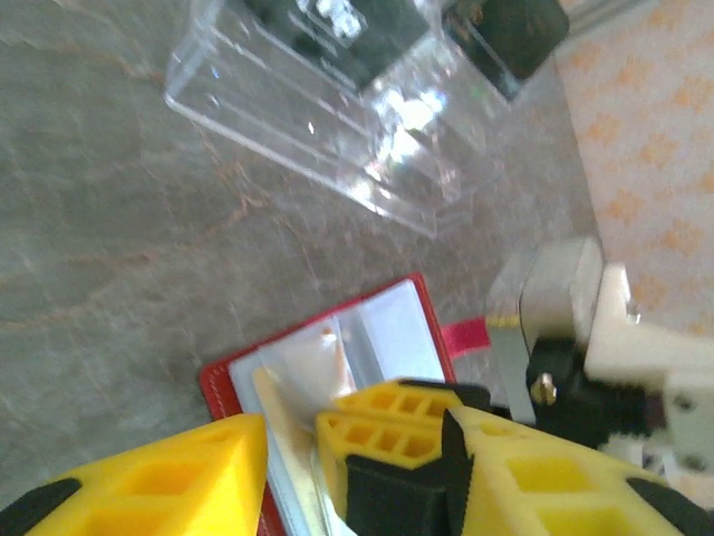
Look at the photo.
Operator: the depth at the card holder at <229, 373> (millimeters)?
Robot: I'd estimate 174 millimeters.
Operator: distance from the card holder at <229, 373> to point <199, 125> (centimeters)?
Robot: About 10.7 centimeters.
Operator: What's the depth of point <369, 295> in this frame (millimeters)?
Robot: Its depth is about 249 millimeters.
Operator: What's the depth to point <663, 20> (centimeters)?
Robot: Roughly 69.3 centimeters from the viewpoint.
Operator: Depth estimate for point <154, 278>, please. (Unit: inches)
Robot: 6.4 inches.
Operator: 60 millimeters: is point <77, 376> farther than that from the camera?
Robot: yes
